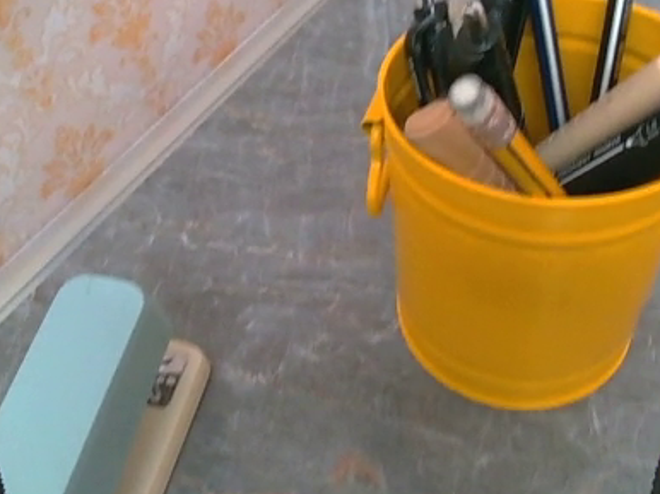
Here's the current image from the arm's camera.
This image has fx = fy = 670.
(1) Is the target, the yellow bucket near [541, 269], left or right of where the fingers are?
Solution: Right
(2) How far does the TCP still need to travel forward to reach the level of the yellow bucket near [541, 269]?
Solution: Approx. 9.0 cm
